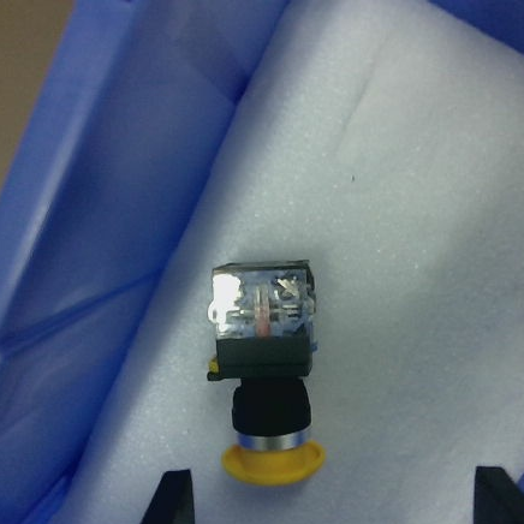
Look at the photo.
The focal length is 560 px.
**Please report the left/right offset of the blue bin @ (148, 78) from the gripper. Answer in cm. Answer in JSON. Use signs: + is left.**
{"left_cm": 4.4}

